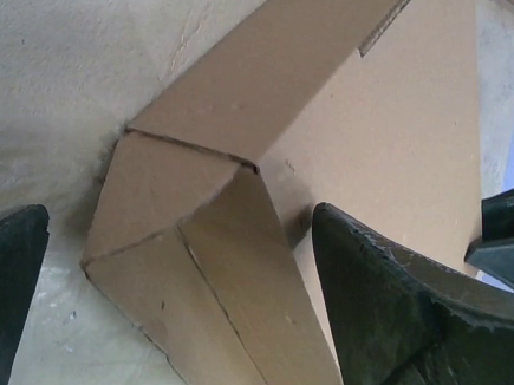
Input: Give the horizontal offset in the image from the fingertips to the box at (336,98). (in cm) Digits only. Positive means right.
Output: +5.1
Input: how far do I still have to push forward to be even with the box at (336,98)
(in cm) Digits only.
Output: 2.8
